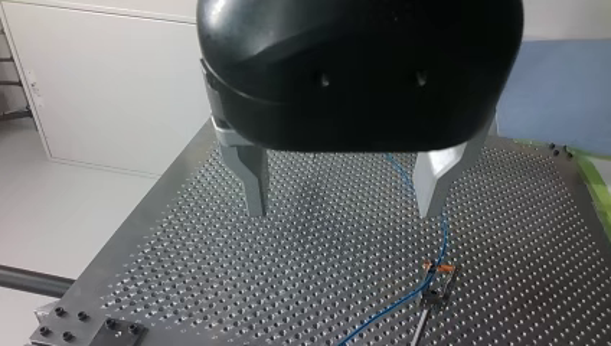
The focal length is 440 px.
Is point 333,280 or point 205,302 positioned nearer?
point 205,302

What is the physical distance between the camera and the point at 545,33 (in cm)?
146.4

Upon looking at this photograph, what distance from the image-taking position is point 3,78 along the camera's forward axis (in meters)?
2.015

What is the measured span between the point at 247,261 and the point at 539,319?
417mm

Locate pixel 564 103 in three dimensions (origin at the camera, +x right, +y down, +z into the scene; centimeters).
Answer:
(66.1, -21.8, 114.5)

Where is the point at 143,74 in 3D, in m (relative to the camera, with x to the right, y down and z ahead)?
(-0.620, -0.417, 1.630)

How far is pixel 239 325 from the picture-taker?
56.1 centimetres

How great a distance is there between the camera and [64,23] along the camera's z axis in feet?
5.124

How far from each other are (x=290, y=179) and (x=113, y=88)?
46.58 inches

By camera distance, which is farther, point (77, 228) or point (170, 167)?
point (77, 228)

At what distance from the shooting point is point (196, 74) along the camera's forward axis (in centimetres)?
159.2

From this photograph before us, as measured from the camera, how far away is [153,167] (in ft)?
6.238

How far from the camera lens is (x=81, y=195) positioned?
1.819m

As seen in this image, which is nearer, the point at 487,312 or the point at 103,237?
the point at 487,312

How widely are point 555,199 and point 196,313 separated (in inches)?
26.96

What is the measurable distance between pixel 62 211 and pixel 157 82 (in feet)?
2.093

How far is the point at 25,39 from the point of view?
1.630m
